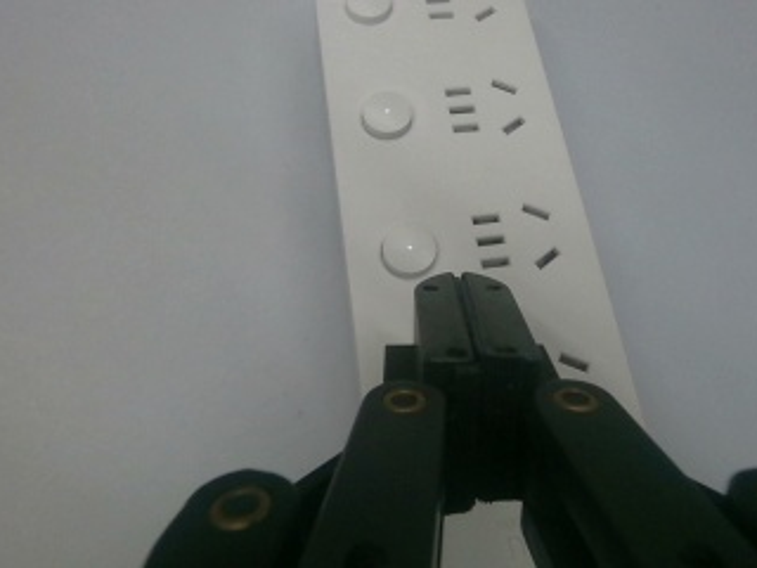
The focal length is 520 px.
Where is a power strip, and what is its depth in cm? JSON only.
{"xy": [462, 204], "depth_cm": 13.8}
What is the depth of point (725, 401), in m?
0.160
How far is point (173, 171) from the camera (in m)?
0.171
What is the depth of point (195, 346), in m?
0.153
